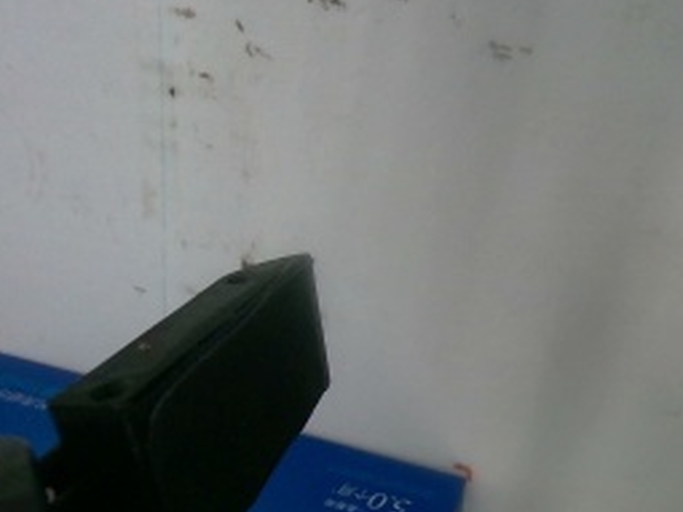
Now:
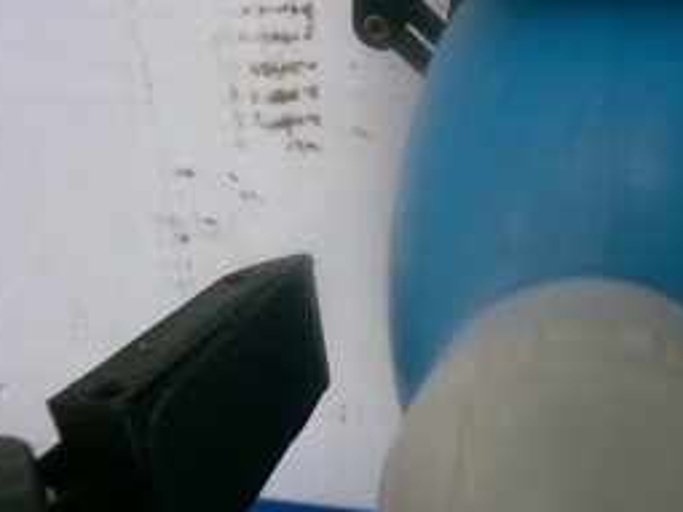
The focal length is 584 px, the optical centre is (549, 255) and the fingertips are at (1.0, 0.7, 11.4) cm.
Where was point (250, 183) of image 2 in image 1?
[258, 36]
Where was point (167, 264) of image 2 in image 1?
[149, 119]
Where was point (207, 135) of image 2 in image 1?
out of view
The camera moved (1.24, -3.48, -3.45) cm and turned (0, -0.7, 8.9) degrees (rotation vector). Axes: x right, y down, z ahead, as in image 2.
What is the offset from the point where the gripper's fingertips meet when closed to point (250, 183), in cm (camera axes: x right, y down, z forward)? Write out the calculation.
In image 1: (258, 36)
Lens distortion: small
With the camera's turn undone = (258, 36) rotated by (0, 0.7, -8.9) degrees = (237, 84)
Disparity in y = 84 - 183 = -99 px
Pixels from centre = 84 - 255 = -171 px
Depth = (focal length * move down - pixels from centre * move ahead) / disparity = (584 * (-3.48) - (-171) * (-3.45)) / (-99) = (-2032.32 - 589.95) / (-99) = -2622.27 / (-99) = 26.5 cm
Right of the camera = (x - centre x) * depth / focal length = (250 - 549) * 26.5 / 584 = -13.6 cm
Down from the camera = (y - centre y) * depth / focal length = (183 - 255) * 26.5 / 584 = -3.3 cm
From the fingertips = (right, down, depth) - fingertips = (-13.6, -3.3, 26.5) - (1.0, 0.7, 11.4) = (-14.6, -4.0, 15.1) cm
Between the fingers? no
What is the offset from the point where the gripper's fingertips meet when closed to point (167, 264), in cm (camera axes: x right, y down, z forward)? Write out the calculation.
In image 1: (149, 119)
Lens distortion: small
With the camera's turn undone = (149, 119) rotated by (0, 0.7, -8.9) degrees = (143, 183)
Disparity in y = 183 - 264 = -81 px
Pixels from centre = 183 - 255 = -72 px
Depth = (focal length * move down - pixels from centre * move ahead) / disparity = (584 * (-3.48) - (-72) * (-3.45)) / (-81) = (-2032.32 - 248.4) / (-81) = -2280.72 / (-81) = 28.2 cm
Right of the camera ≈ -18.7 cm
Down from the camera ≈ 0.4 cm
From the fingertips = (right, down, depth) - fingertips = (-18.7, 0.4, 28.2) - (1.0, 0.7, 11.4) = (-19.7, -0.3, 16.8) cm
Between the fingers? no
